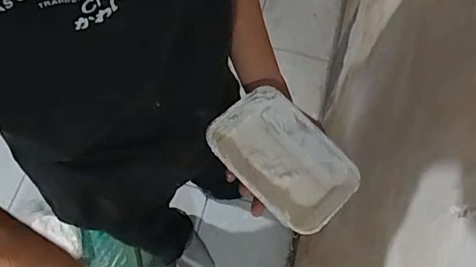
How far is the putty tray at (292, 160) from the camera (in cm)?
54.8
